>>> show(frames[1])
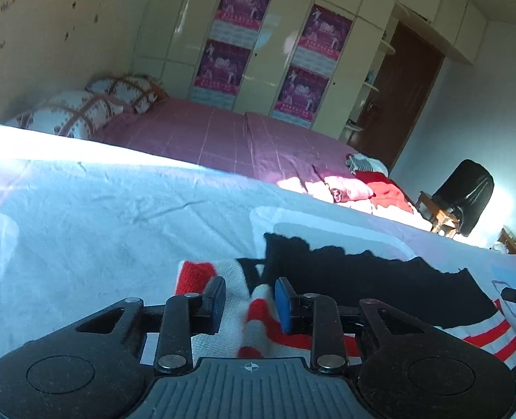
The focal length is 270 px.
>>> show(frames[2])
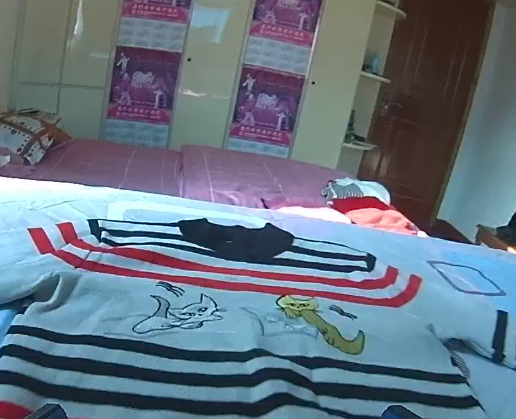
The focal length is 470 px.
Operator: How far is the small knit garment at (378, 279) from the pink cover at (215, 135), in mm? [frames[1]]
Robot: 1225 millimeters
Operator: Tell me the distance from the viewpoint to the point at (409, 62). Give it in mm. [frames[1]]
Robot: 2596 millimeters
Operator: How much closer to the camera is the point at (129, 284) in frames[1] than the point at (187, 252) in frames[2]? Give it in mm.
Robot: 417 millimeters
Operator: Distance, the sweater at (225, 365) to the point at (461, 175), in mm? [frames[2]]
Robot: 3896 millimeters
